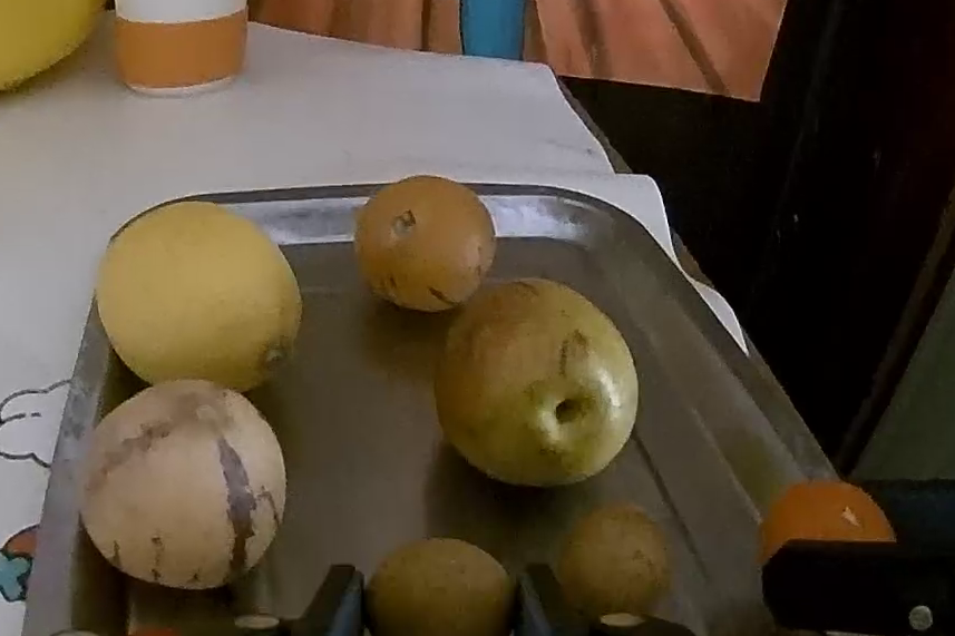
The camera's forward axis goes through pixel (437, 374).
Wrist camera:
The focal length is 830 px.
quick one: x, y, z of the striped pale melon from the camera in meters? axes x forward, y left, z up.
[0.163, 0.052, -0.020]
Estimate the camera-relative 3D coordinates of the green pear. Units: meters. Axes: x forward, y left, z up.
[0.187, -0.022, 0.001]
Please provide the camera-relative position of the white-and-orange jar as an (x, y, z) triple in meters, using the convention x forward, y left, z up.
[0.403, 0.139, 0.207]
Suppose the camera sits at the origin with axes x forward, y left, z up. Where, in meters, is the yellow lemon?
[0.212, 0.063, 0.024]
